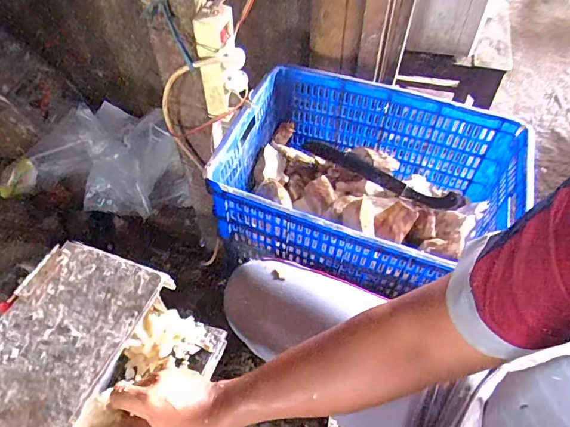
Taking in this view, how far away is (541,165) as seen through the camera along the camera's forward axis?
1.590 metres

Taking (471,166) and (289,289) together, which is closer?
(289,289)

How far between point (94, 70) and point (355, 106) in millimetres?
1103

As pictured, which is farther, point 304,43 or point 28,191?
point 28,191

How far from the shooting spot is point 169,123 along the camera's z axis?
30.70 inches

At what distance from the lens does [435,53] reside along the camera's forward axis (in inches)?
47.37

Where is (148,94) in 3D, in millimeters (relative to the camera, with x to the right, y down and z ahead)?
(-557, -487, 1708)

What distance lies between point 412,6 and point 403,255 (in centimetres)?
72.3

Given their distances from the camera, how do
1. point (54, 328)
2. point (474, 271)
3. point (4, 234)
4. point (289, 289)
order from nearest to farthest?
point (474, 271) → point (54, 328) → point (289, 289) → point (4, 234)

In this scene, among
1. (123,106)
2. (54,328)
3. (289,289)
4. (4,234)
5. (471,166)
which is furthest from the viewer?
(123,106)

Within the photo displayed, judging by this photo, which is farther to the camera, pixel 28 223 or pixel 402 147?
pixel 28 223

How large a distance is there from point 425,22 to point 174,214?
989mm

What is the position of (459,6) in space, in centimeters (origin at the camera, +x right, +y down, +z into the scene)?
(50.6, -60.0, 120.5)

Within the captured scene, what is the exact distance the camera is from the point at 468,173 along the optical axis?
103.7 centimetres

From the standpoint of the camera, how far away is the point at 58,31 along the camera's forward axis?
1.469m

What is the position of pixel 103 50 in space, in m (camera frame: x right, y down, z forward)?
(-0.664, -0.597, 1.526)

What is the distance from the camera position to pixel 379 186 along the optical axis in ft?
3.422

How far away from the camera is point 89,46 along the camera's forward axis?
1516mm

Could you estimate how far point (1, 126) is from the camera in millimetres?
1536

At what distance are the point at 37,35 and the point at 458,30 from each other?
142.5 centimetres

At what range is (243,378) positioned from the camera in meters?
0.478

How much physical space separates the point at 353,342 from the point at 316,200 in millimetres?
617

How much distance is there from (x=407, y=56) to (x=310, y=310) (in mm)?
940
